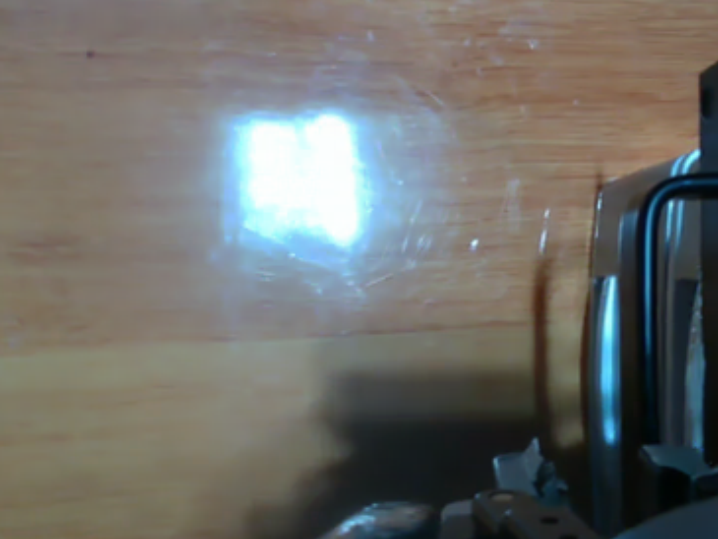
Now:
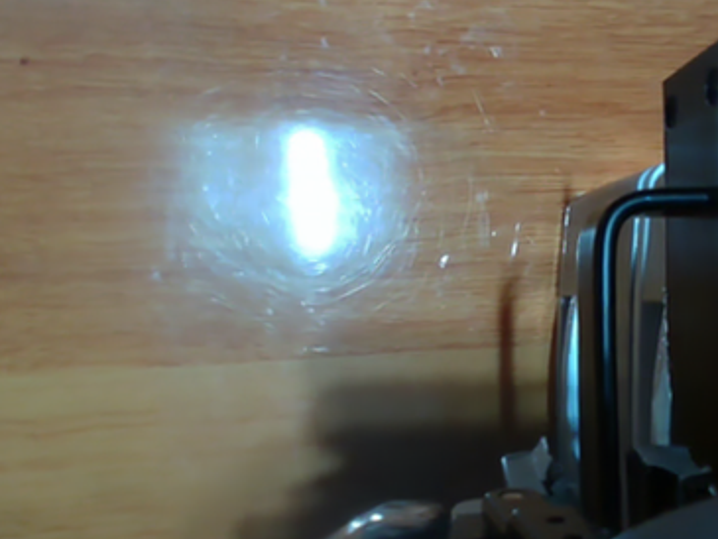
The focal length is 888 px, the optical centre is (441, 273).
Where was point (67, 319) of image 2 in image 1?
[131, 297]
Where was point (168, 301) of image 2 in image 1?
[224, 281]
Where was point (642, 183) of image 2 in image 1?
[676, 169]
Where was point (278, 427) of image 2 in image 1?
[327, 400]
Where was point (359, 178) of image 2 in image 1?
[402, 164]
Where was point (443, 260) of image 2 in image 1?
[474, 243]
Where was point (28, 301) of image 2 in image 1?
[95, 281]
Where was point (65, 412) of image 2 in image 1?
[130, 384]
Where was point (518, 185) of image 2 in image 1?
[553, 172]
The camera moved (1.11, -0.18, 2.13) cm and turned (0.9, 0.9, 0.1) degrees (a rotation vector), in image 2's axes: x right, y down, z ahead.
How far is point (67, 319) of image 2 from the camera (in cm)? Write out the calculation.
In image 1: (131, 297)
Lens distortion: small
Corrected for the turn = (131, 297) rotated by (-0.9, -0.9, -0.1) degrees = (115, 312)
Shift in x = 115 - 67 = 48 px
Pixels from centre = 115 - 441 = -326 px
Depth = (focal length * move right - pixels from centre * move ahead) / shift = (888 * 1.11 - (-326) * 2.13) / 48 = (985.68 - (-694.38)) / 48 = 1680.06 / 48 = 35.0 cm
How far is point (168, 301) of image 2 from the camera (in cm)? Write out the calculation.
In image 1: (224, 281)
Lens distortion: small
Corrected for the turn = (224, 281) rotated by (-0.9, -0.9, -0.1) degrees = (209, 295)
Shift in x = 209 - 168 = 41 px
Pixels from centre = 209 - 441 = -232 px
Depth = (focal length * move right - pixels from centre * move ahead) / shift = (888 * 1.11 - (-232) * 2.13) / 41 = (985.68 - (-494.16)) / 41 = 1479.84 / 41 = 36.1 cm
